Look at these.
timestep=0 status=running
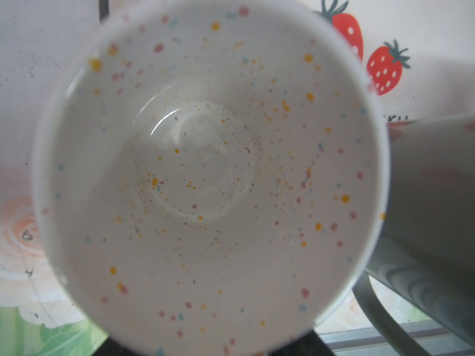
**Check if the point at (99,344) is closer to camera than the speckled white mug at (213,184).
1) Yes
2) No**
2)

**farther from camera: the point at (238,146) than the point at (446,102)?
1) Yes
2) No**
2)

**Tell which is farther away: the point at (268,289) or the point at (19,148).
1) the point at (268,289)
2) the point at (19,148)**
2)

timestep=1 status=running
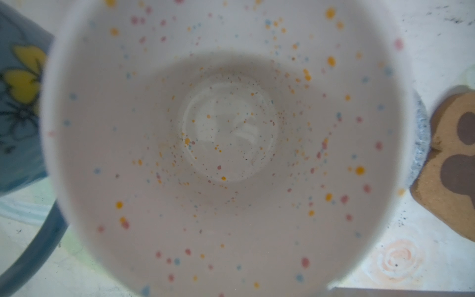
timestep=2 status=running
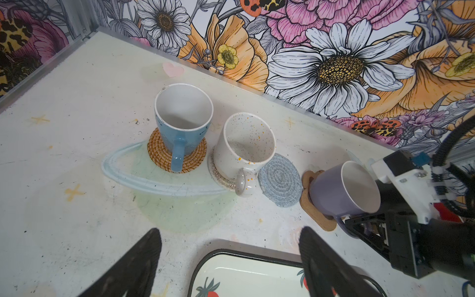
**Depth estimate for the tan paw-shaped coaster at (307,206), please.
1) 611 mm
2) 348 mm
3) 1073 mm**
2)

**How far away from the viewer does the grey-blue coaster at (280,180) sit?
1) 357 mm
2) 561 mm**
1)

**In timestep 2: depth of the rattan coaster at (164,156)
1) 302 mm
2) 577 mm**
1)

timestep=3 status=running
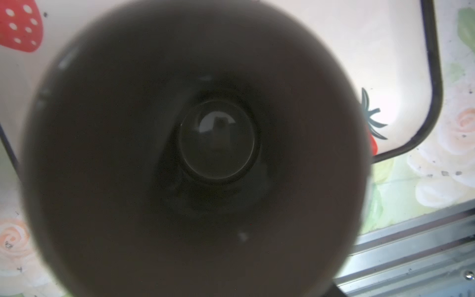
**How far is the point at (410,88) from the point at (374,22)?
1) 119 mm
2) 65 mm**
2)

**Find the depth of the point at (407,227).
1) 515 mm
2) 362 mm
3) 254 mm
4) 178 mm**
4)

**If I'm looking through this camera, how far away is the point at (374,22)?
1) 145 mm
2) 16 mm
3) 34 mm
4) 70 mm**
1)

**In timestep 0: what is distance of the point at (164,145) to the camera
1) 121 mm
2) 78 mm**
1)

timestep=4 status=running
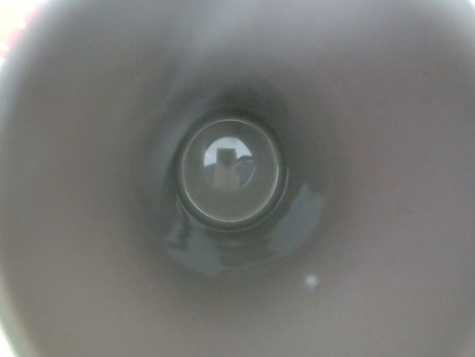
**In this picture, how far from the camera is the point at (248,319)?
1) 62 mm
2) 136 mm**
1)

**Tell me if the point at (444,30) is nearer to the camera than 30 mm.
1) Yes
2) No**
2)

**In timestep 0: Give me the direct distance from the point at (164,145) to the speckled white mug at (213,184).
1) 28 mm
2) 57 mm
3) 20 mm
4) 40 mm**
4)

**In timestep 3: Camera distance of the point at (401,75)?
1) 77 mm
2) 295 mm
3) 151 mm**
3)

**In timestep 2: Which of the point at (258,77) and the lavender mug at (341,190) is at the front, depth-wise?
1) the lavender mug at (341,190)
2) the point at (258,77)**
1)

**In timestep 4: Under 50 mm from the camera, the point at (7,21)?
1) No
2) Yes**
1)

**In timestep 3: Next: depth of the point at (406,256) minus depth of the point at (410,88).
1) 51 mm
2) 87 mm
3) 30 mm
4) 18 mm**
3)

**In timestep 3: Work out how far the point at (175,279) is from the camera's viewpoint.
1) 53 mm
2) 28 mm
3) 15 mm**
1)

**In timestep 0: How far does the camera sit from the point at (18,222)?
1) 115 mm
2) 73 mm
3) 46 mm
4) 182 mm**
1)

